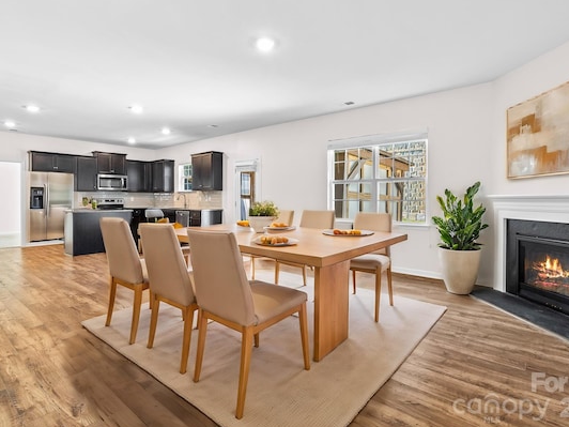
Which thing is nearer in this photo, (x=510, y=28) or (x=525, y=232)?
(x=510, y=28)

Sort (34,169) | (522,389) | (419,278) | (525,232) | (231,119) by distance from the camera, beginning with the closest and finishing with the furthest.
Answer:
(522,389) → (525,232) → (419,278) → (231,119) → (34,169)

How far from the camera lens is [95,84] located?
3.95m

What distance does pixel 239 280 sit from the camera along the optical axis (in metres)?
1.62

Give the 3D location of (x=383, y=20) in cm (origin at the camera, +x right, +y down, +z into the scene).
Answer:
(80, -155, 244)

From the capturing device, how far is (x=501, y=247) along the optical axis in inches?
139

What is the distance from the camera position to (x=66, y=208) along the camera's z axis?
7532mm

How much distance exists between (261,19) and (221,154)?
191 inches

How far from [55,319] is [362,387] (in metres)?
2.74

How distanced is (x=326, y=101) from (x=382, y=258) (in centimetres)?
258

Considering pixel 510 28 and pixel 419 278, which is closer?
pixel 510 28

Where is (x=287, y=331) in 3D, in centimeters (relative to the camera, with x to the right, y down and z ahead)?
(3, 97, 260)

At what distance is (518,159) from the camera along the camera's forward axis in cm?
331

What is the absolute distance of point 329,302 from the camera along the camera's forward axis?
2.19 meters

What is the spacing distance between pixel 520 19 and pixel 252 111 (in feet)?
11.9

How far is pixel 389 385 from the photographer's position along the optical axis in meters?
1.83

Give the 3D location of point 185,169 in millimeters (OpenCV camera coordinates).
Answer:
(-2599, -1170, 8400)

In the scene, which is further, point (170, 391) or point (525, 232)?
point (525, 232)

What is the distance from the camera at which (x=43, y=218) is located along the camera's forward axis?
23.9ft

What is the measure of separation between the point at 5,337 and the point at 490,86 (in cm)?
545

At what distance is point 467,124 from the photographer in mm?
3886

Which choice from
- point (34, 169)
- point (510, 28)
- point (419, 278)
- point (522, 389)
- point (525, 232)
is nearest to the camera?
point (522, 389)

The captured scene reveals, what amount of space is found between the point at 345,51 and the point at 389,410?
9.62 feet
